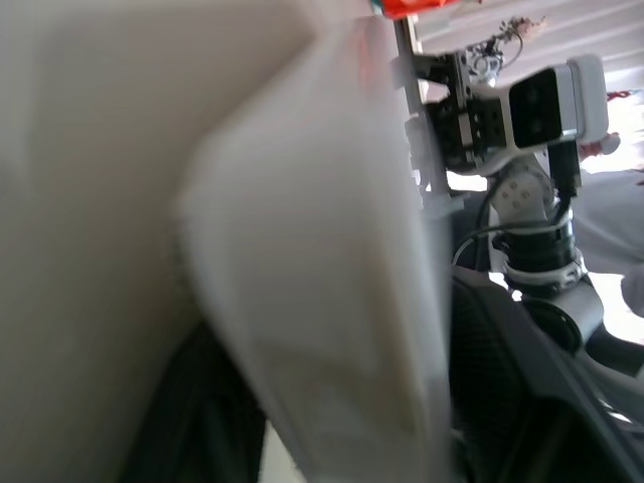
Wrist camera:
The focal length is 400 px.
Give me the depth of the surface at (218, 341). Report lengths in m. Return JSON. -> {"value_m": 0.065}
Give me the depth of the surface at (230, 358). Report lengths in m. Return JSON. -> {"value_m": 0.065}
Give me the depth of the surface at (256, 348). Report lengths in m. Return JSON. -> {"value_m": 0.065}
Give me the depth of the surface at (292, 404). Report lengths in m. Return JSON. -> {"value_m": 0.067}
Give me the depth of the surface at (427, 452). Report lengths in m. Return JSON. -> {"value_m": 0.064}
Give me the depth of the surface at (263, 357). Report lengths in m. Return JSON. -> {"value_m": 0.065}
